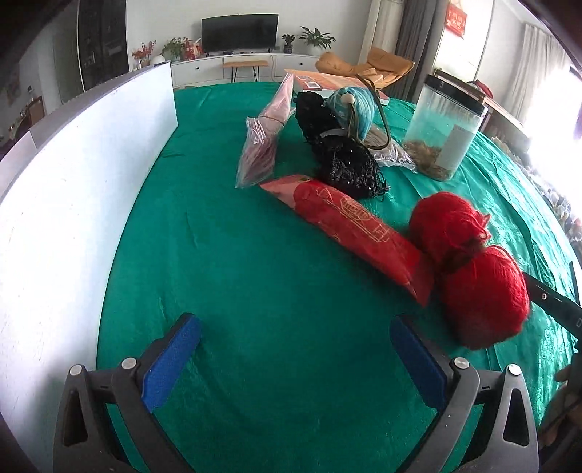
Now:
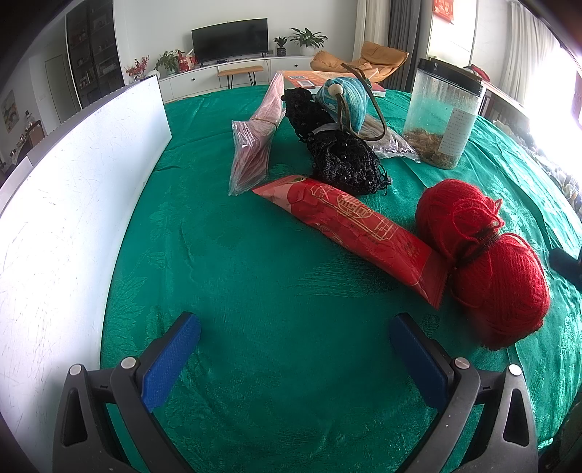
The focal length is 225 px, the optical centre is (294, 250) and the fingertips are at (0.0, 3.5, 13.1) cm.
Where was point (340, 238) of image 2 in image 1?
[340, 237]
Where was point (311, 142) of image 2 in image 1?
[318, 145]
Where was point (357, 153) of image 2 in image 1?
[360, 159]
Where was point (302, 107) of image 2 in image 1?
[312, 110]
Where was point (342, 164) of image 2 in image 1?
[346, 169]
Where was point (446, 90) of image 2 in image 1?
[449, 107]
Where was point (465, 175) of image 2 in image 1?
[458, 188]
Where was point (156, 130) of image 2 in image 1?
[163, 117]
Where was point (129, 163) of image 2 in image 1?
[136, 147]
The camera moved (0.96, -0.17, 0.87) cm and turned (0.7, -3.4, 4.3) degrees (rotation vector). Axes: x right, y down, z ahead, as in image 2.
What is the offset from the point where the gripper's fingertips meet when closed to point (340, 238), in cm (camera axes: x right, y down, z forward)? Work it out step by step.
In image 1: (340, 237)
Lens distortion: small
Corrected for the turn = (340, 237) rotated by (-0.7, 3.4, -4.3) degrees = (353, 236)
Parallax in x = 353 - 340 = 13 px
Pixels from centre = 353 - 294 = 59 px
Depth = (focal length × move right - pixels from centre × move ahead) / parallax = (225 × 0.96 - 59 × 0.87) / 13 = (216 - 51.33) / 13 = 164.67 / 13 = 12.7 cm
Right of the camera = (x - centre x) × depth / focal length = (340 - 294) × 12.7 / 225 = 2.6 cm
Down from the camera = (y - centre y) × depth / focal length = (238 - 250) × 12.7 / 225 = -0.7 cm
Offset = (right, down, depth) - fingertips = (2.6, -0.7, 12.7) - (0.0, 3.5, 13.1) = (2.6, -4.2, -0.4) cm
Would closing now pinch that exact spot? no
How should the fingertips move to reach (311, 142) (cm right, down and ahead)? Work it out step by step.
In image 1: (318, 145)
Lens distortion: small
Corrected for the turn = (318, 145) rotated by (-0.7, 3.4, -4.3) degrees = (324, 146)
Parallax in x = 324 - 311 = 13 px
Pixels from centre = 324 - 294 = 30 px
Depth = (focal length × move right - pixels from centre × move ahead) / parallax = (225 × 0.96 - 30 × 0.87) / 13 = (216 - 26.1) / 13 = 189.9 / 13 = 14.6 cm
Right of the camera ≈ 1.2 cm
Down from the camera ≈ -7.6 cm
Offset = (right, down, depth) - fingertips = (1.2, -7.6, 14.6) - (0.0, 3.5, 13.1) = (1.2, -11.1, 1.5) cm
Would closing now pinch that exact spot? no
